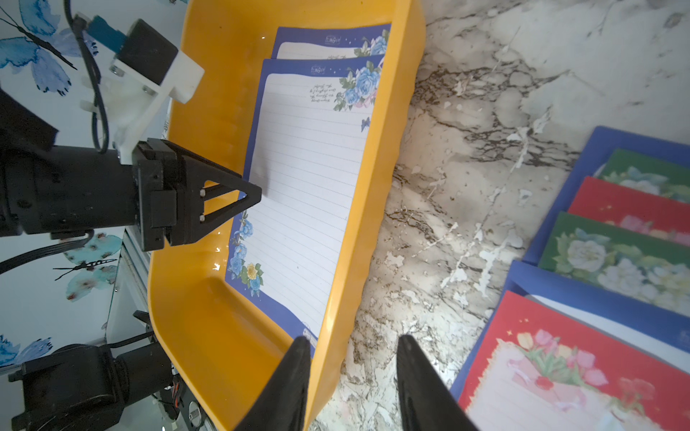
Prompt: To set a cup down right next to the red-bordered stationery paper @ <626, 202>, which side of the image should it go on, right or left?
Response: Right

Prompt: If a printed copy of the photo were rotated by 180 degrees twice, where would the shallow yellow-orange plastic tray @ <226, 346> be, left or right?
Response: Left

